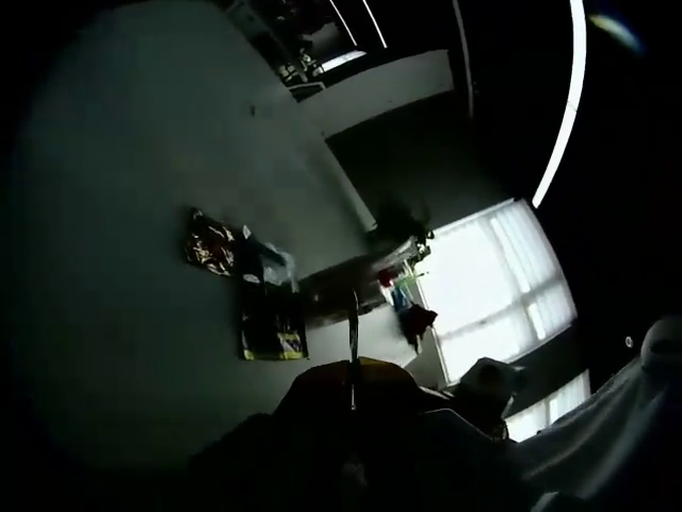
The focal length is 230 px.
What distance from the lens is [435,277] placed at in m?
2.408

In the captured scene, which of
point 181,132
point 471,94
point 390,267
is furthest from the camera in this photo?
point 471,94

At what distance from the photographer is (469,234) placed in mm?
2404

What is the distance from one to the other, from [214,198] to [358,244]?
0.688 meters

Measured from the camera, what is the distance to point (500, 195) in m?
2.315

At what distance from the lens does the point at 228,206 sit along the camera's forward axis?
0.254m

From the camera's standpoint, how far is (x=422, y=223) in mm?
1144

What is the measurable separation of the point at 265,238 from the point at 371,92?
290.1 centimetres

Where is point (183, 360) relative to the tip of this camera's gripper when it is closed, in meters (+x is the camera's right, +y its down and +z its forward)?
(-0.124, 0.031, 0.005)

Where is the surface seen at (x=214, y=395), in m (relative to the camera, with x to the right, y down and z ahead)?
(-0.109, 0.117, 0.138)

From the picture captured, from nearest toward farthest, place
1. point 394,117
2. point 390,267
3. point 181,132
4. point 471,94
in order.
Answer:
point 181,132
point 390,267
point 471,94
point 394,117

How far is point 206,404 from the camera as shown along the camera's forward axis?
126 millimetres

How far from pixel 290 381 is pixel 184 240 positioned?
19.5cm

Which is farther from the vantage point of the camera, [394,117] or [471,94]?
[394,117]

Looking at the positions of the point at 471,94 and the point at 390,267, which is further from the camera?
the point at 471,94

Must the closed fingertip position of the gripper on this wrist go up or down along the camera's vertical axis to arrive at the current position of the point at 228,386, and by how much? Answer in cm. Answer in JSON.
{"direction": "down", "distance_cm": 6.6}

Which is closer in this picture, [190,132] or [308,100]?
[190,132]

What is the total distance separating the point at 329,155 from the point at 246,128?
0.824 metres

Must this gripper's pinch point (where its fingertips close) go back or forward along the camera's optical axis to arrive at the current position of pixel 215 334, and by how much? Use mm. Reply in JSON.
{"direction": "forward", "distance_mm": 47}

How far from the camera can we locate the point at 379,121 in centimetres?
300.7

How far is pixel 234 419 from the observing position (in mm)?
141

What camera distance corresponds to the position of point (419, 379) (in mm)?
2044

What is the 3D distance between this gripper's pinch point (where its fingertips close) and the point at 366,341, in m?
0.447

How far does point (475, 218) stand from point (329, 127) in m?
2.245

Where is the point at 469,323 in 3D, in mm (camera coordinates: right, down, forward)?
(1327, 727, 2078)

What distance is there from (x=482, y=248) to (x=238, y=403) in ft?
8.964

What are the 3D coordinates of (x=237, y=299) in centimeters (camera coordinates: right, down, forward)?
(-11.4, 4.6, 21.5)
